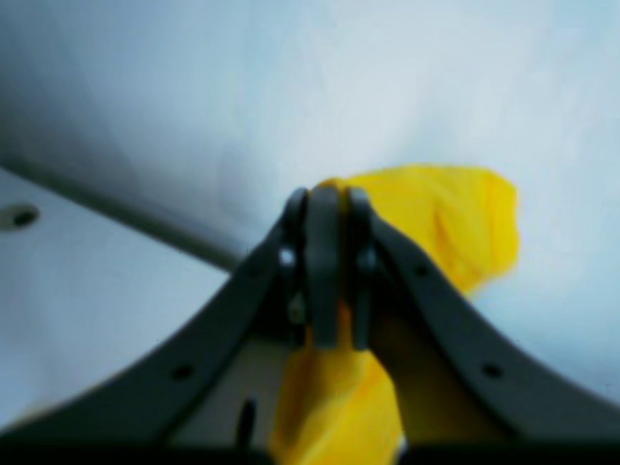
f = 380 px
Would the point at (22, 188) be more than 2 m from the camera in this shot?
nope
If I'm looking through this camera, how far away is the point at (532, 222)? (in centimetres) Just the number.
45.7
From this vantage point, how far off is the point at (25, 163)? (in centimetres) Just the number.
82.2
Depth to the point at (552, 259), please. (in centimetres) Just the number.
47.1
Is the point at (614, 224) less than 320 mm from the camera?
nope
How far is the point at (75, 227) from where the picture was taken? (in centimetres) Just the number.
67.6
